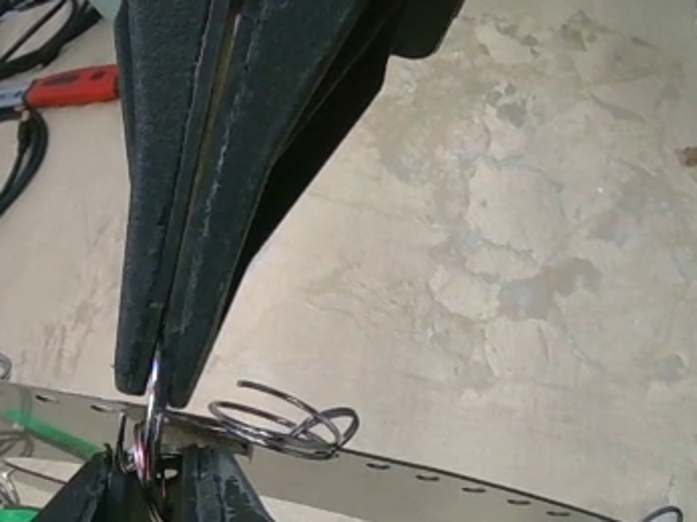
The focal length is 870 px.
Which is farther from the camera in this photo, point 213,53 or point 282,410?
point 282,410

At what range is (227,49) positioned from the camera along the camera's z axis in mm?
113

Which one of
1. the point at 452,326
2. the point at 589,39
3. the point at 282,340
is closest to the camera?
the point at 452,326

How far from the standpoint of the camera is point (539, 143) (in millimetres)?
497

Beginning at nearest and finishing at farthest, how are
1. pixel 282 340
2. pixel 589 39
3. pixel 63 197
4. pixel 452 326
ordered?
pixel 452 326, pixel 282 340, pixel 589 39, pixel 63 197

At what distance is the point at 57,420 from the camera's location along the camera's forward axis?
0.568 feet

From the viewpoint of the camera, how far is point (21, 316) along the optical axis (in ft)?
1.875

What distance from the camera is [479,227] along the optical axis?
47.6cm

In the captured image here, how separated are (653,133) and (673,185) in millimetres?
37

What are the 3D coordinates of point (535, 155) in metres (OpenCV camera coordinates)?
(0.098, -0.056, 0.492)

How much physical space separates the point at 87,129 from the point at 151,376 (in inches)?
23.31

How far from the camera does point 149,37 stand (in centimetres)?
11.1

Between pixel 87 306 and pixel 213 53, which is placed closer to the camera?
pixel 213 53

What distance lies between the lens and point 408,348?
17.53 inches

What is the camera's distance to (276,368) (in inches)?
18.38

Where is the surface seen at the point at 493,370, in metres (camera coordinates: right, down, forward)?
(0.066, 0.052, 0.422)

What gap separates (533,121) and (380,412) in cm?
19.1

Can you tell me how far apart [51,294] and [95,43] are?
0.280 metres

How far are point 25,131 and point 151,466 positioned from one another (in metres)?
0.619

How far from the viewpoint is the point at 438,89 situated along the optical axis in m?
0.551

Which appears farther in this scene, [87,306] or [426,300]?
[87,306]

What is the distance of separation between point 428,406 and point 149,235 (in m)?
0.319

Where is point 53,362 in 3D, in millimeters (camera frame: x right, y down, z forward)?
(-190, 65, 533)
